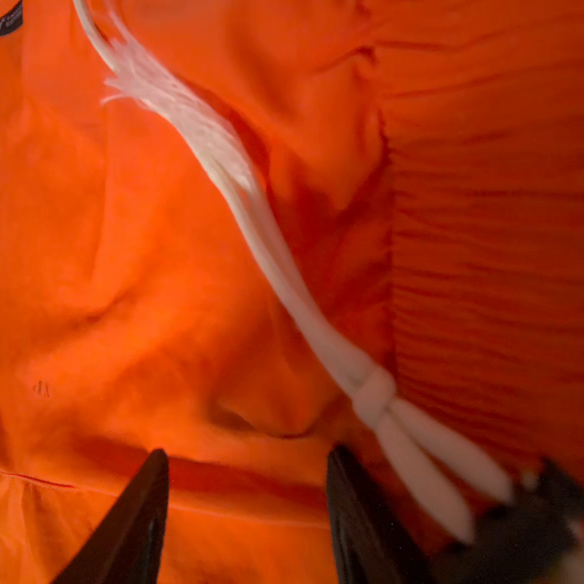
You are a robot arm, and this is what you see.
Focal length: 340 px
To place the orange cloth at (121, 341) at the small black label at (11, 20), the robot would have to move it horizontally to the left in the image.
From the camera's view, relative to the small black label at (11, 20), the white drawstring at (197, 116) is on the right.
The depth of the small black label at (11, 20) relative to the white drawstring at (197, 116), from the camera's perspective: farther.
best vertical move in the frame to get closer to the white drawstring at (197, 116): up
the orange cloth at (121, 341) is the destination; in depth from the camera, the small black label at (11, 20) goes closer
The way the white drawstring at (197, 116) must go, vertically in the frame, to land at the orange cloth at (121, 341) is down.
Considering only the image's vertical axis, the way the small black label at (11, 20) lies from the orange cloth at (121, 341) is up.
